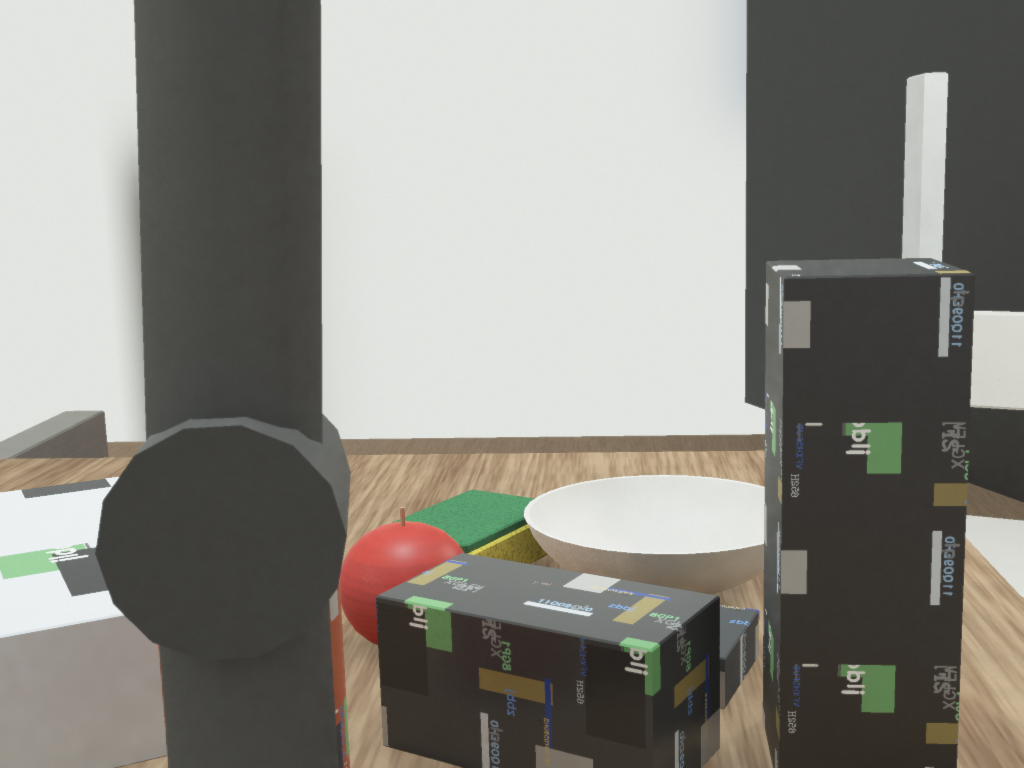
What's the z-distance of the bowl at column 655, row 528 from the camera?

82.1cm

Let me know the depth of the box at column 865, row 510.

47.6cm

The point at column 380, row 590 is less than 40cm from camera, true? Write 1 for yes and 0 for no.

0

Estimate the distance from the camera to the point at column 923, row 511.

47.4cm

